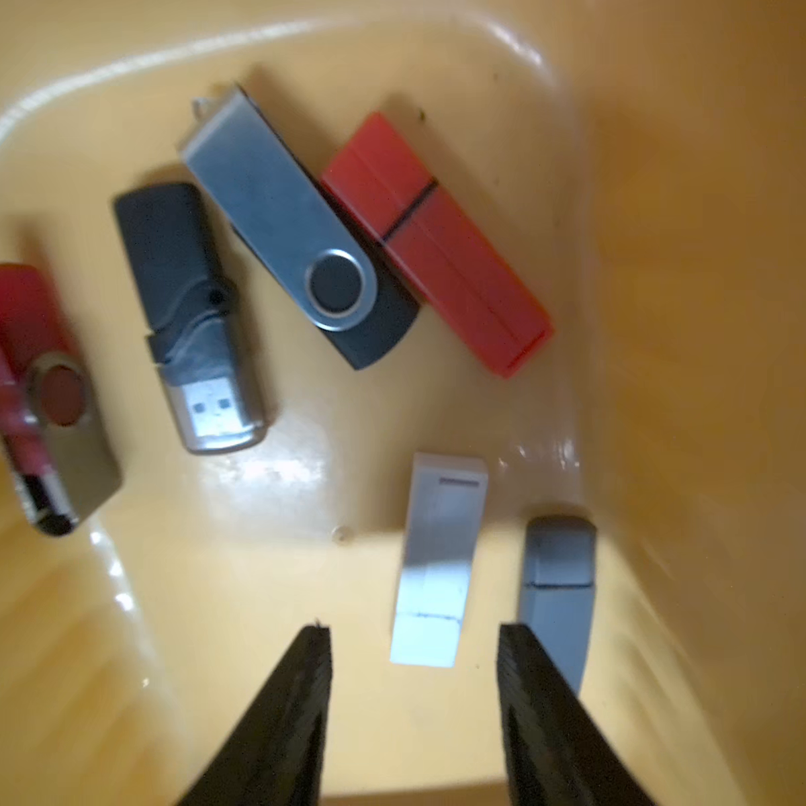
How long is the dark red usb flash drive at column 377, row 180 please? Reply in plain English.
close to 5.5 cm
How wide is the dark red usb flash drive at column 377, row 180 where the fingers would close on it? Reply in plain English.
Probably around 1.6 cm.
